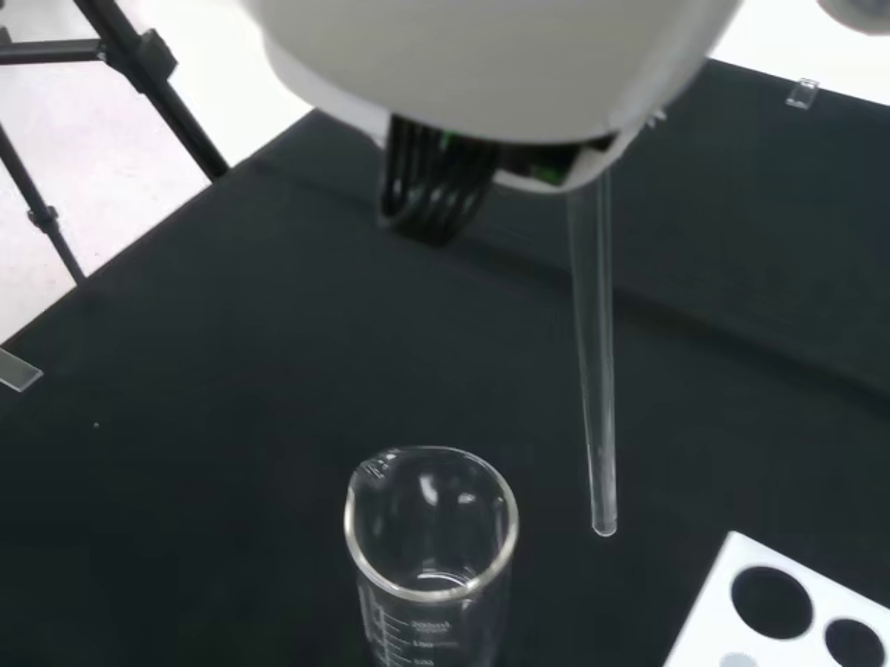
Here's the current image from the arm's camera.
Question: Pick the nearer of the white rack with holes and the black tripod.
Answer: white rack with holes

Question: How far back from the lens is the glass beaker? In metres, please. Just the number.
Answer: 0.382

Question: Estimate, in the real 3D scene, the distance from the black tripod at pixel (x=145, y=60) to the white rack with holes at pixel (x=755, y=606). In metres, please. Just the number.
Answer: 0.560

